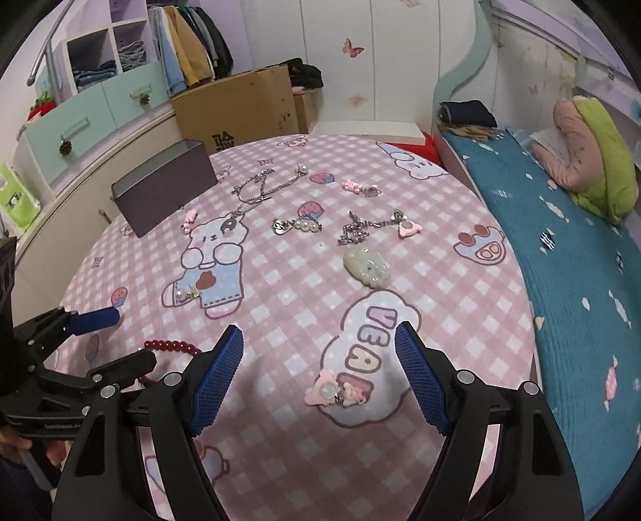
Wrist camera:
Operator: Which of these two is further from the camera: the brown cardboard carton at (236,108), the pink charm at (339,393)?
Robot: The brown cardboard carton
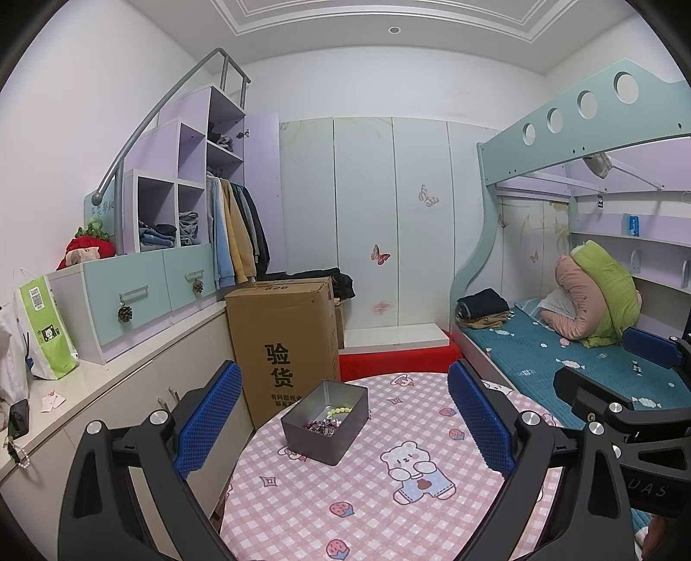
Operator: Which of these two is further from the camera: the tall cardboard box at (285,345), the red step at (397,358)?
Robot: The red step
